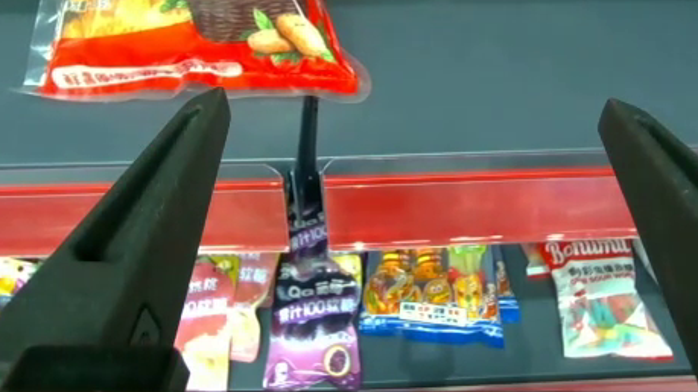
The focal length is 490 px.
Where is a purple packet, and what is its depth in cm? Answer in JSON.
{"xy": [312, 356], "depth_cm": 56.6}
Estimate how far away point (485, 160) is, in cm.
24.4
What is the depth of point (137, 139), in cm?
25.6
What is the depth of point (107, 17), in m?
0.27
